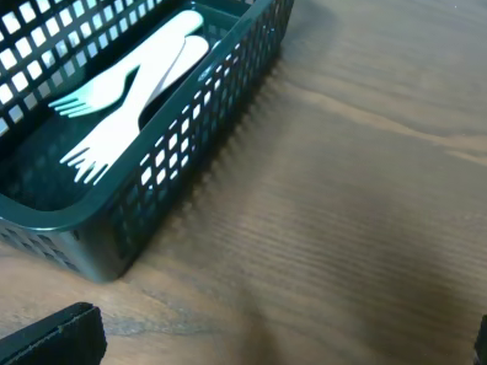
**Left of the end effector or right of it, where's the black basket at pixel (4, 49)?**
left

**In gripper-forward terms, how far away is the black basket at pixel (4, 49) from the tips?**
about 6.1 inches

